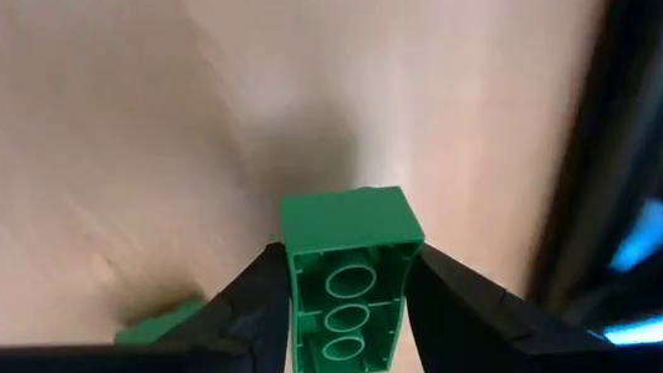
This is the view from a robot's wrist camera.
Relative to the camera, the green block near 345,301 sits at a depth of 10.1 cm.
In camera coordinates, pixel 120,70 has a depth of 8.8 cm.
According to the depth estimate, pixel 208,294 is 13.9 cm from the camera.
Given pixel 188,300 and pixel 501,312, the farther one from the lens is pixel 188,300.
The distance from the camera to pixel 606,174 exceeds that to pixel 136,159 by 3.8 cm.
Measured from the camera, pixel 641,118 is 12.6 cm away.
